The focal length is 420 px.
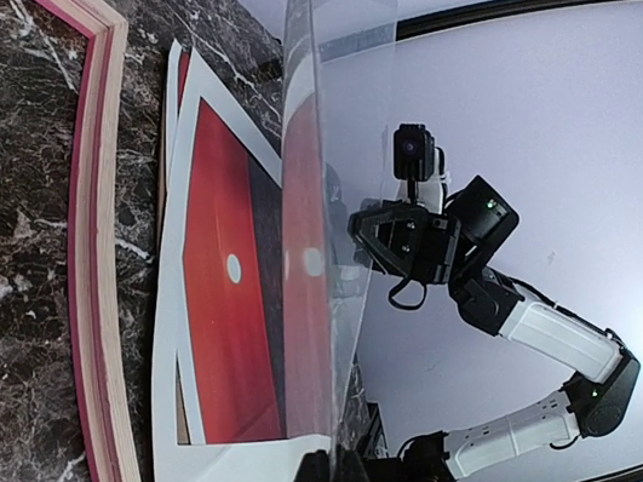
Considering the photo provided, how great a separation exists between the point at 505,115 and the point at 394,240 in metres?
0.516

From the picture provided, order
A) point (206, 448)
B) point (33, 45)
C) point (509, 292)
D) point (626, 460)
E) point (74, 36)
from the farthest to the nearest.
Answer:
point (626, 460), point (509, 292), point (206, 448), point (74, 36), point (33, 45)

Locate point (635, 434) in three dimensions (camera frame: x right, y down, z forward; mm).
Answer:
(654, 399, 627)

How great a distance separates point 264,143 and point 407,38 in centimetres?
46.3

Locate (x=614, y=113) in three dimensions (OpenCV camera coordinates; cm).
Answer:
(57.7, -25.4, 65.2)

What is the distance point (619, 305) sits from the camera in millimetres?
652

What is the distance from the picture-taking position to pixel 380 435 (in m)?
0.763

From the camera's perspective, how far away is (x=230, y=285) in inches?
14.16

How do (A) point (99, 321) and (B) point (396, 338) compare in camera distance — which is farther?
(B) point (396, 338)

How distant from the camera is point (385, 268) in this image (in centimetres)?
36.2

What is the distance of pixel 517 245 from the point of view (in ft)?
2.346

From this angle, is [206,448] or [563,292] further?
[563,292]

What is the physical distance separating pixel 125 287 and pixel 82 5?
0.625 feet

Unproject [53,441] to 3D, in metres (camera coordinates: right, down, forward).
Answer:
(-0.133, 0.099, 0.160)

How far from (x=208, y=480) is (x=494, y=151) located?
0.708m

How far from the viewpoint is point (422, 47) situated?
0.763 metres

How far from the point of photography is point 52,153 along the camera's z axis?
200 millimetres

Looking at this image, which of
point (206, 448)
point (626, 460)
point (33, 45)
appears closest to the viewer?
point (33, 45)

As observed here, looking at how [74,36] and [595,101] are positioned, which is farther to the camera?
[595,101]

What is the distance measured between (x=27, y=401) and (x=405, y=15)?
0.834 metres

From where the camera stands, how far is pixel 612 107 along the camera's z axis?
0.653 meters

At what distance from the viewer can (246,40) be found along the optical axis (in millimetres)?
532

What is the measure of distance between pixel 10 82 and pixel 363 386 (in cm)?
69.5
